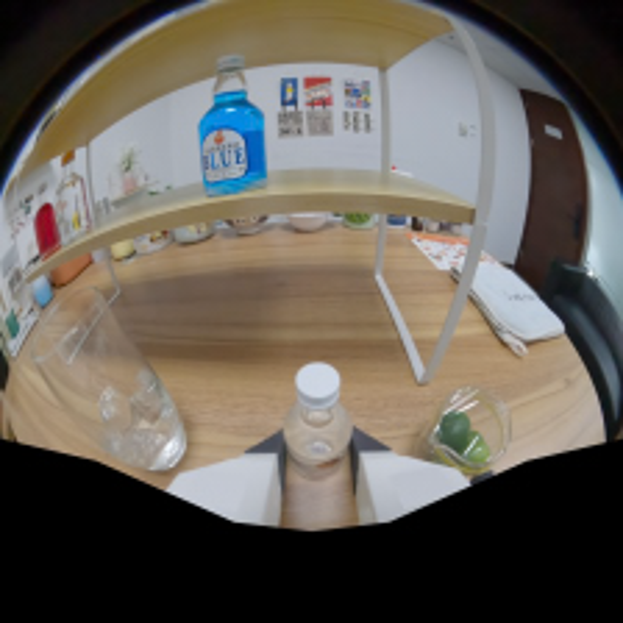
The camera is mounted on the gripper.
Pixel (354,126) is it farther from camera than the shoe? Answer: I'd need a view that shows the shoe, and this one doesn't.
At which pixel can you see the table, and how far away, in mm? Answer: (279,312), 294 millimetres
Which sits in front relative to the camera, the small white-capped bottle or pixel (204,376)? Tell me briefly. Answer: Closer: the small white-capped bottle
